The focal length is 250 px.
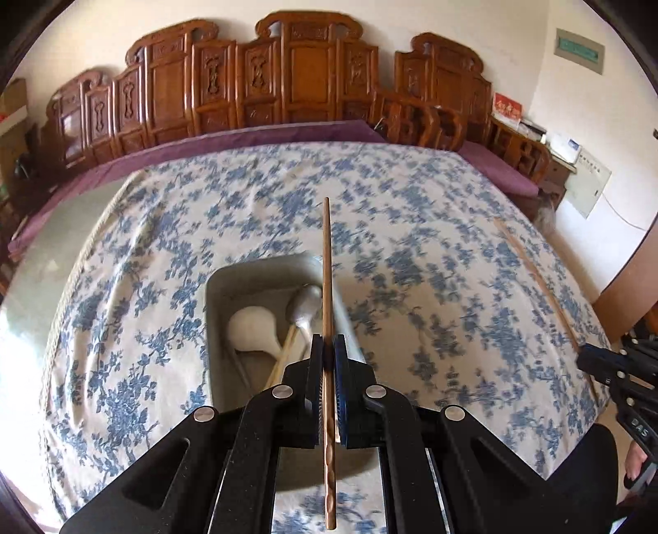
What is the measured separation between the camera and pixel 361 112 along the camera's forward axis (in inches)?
42.88

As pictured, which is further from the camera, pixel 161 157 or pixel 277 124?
pixel 277 124

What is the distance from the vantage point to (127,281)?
0.913ft

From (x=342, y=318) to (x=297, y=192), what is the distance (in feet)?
0.96

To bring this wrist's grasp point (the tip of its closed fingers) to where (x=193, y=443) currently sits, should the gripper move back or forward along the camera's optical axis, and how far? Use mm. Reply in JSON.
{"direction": "back", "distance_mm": 78}

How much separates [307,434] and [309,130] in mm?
1156

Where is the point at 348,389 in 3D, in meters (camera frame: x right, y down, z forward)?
(0.007, 0.038, 0.081)

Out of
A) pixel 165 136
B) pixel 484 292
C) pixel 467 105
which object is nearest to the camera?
pixel 484 292

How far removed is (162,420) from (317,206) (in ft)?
1.24

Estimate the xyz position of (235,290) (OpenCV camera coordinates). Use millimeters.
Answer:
(-102, 12, 265)

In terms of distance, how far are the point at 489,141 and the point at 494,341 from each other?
5.167 ft

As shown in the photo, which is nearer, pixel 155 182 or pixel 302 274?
pixel 302 274

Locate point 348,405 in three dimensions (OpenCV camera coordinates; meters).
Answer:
(0.007, 0.041, 0.075)

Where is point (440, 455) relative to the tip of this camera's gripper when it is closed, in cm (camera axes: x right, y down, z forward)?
(3.3, 1.7, -7.5)

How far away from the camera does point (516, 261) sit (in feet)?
1.21

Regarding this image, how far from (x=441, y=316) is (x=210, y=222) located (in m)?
0.36

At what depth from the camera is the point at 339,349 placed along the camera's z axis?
10.8 centimetres

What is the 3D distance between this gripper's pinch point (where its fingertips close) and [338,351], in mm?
25

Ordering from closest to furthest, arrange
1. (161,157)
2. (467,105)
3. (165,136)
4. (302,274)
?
1. (302,274)
2. (161,157)
3. (165,136)
4. (467,105)

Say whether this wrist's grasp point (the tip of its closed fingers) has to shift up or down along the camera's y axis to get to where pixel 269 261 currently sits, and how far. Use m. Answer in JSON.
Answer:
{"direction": "up", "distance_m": 0.054}

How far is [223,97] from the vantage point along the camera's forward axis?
35.58 inches

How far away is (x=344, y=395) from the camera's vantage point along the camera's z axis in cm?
7.9

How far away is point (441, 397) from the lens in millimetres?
222

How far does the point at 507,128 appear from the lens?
1.02 m

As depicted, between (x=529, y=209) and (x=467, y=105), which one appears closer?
(x=529, y=209)

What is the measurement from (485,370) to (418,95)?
1.42 meters

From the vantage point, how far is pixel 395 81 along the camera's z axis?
3.291 feet
